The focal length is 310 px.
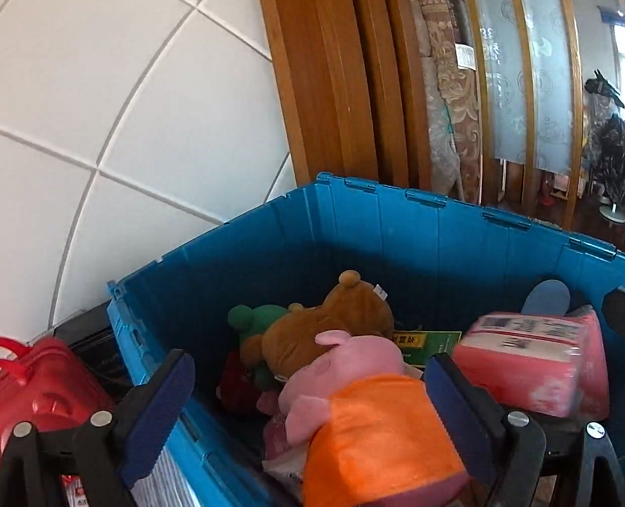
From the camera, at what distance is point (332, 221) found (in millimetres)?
521

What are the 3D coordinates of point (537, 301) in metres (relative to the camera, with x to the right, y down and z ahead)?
(0.240, 0.049, 0.266)

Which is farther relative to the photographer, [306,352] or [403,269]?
[403,269]

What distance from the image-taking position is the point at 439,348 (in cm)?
33.1

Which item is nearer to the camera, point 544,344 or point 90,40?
point 544,344

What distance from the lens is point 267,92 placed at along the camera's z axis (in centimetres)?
65.0

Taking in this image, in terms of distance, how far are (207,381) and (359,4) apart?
0.865m

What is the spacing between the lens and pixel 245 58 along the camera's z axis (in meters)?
0.585

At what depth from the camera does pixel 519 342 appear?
0.193 meters

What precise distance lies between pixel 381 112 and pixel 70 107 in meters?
0.704

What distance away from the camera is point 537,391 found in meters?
0.164

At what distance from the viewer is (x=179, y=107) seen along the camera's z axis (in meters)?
0.538

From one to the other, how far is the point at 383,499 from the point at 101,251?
0.625 meters

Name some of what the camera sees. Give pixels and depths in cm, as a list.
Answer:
- pink pig toy (359, 412): 16.2 cm
- blue bin (410, 229): 41.4 cm

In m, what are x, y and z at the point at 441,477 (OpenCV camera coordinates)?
(0.068, 0.114, 0.119)

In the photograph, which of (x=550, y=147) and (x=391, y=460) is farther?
(x=550, y=147)

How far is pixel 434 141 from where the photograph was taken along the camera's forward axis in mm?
894

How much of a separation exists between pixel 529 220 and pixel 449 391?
0.294m
